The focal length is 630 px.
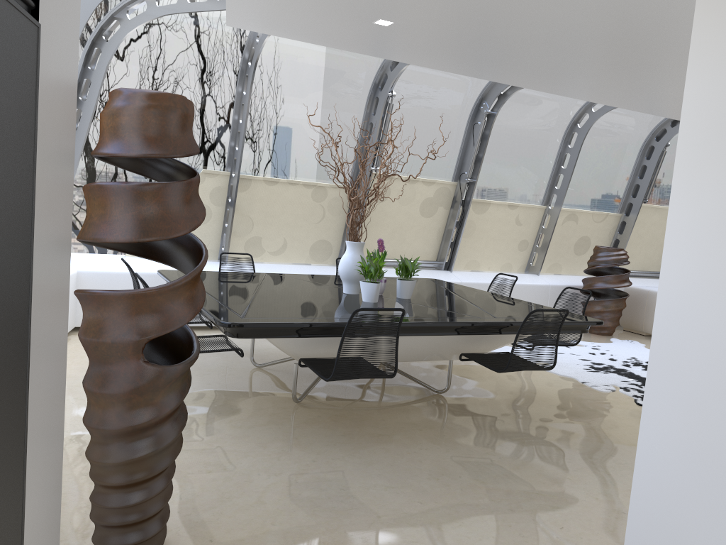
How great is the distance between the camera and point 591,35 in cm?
473

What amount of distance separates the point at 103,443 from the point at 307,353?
2027mm

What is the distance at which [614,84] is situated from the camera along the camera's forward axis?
6.22 m

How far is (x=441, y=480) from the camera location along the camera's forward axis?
11.5 feet

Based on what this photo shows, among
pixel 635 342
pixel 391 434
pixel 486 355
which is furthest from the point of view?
pixel 635 342

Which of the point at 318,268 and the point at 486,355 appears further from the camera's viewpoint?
the point at 318,268

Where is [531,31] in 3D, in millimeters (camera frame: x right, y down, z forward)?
(1273, -1820, 4753)

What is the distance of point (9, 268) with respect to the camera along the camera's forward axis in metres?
1.28

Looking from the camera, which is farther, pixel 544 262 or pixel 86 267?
pixel 544 262

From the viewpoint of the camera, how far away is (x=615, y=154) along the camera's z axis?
927 cm

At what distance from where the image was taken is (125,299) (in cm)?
225

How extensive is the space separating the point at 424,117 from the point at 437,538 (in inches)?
229

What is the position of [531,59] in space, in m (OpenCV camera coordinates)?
(1.49, -1.88, 5.55)

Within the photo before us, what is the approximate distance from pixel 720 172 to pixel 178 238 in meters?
2.08

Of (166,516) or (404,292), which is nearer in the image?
(166,516)

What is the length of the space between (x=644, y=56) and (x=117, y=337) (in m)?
4.75

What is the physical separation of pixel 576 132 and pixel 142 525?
7781 mm

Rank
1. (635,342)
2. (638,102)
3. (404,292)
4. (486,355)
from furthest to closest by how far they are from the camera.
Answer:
(635,342), (638,102), (404,292), (486,355)

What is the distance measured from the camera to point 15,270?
1320 millimetres

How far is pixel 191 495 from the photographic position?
3080 millimetres

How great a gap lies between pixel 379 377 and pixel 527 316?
1.08 metres

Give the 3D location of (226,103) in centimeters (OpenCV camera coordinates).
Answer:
(-146, -181, 673)

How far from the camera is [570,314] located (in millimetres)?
5124
